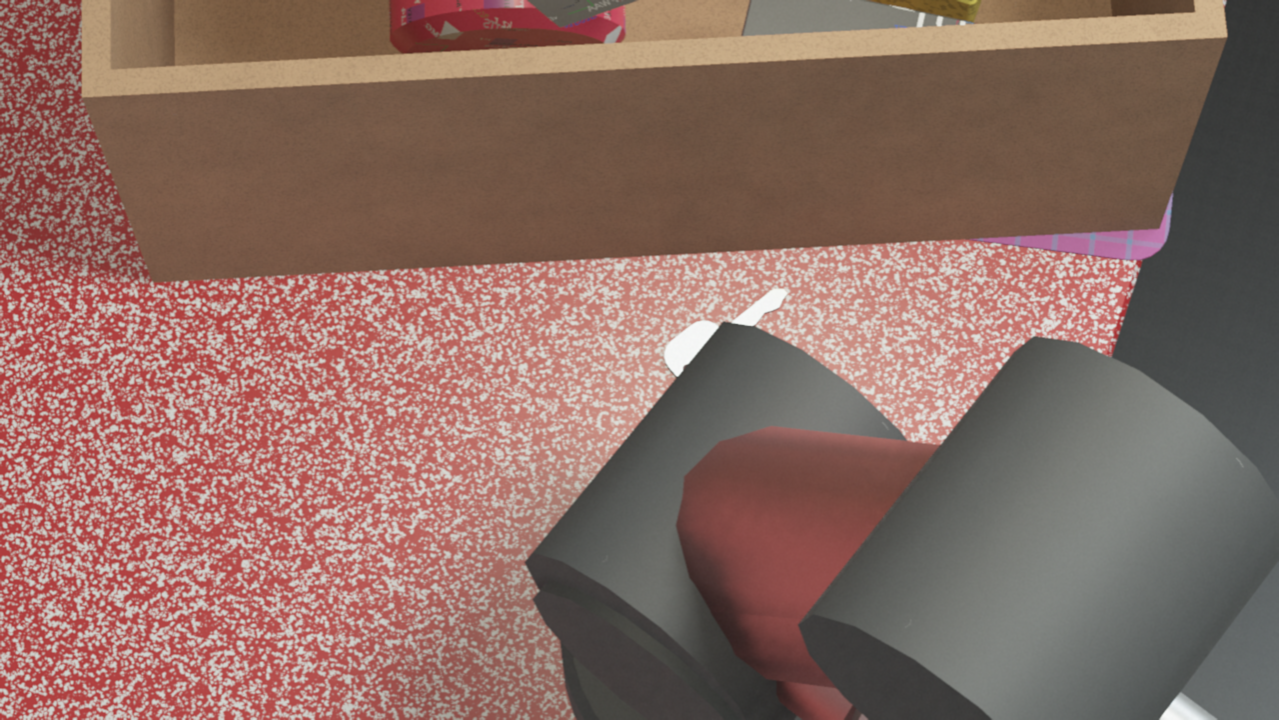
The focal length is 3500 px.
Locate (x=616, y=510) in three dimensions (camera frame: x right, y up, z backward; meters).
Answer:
(-0.007, -0.048, -1.110)

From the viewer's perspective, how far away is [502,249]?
1306mm

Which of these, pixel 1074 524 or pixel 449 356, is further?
pixel 449 356

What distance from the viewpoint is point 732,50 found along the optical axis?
1163 mm

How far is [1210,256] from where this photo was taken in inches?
86.32

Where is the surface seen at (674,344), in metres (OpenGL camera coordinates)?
(0.013, 0.006, -1.306)

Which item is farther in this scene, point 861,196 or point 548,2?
point 861,196

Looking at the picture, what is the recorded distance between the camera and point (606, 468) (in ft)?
3.713

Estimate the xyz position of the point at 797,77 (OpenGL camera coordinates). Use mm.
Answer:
(53, 95, -1175)

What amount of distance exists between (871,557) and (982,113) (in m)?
0.312

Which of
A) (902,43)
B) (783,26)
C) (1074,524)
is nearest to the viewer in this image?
(1074,524)

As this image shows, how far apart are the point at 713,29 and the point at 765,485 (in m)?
0.338

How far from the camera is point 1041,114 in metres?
1.215

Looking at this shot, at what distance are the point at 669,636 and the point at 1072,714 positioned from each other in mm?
208

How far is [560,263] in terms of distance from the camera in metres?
1.321

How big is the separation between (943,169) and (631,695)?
0.744ft

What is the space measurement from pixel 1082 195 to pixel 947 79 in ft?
0.408

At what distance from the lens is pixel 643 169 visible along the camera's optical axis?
4.074ft

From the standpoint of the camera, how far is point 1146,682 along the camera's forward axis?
36.41 inches

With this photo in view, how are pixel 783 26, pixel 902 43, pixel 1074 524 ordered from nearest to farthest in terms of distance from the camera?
pixel 1074 524 < pixel 902 43 < pixel 783 26

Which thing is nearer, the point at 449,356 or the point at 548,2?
the point at 548,2

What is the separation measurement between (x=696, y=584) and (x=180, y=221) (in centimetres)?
27.9

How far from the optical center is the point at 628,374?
1.306 meters
